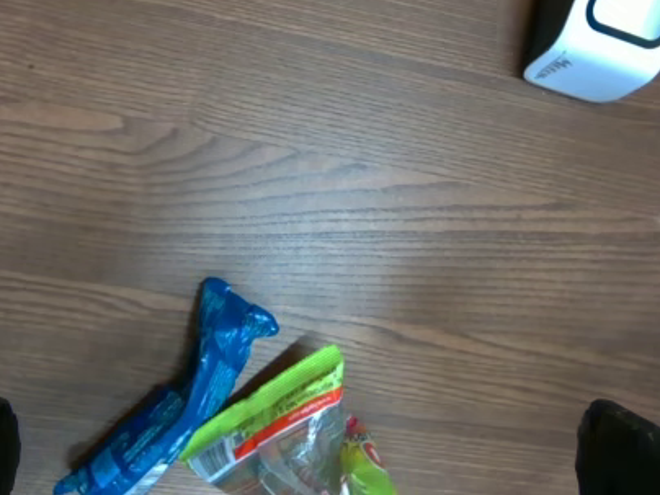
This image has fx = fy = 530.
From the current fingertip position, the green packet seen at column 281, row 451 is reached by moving 5 millimetres to the left, 203 millimetres down and 180 millimetres forward.
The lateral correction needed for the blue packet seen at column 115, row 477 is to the left.
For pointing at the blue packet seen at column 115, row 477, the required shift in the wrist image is down.
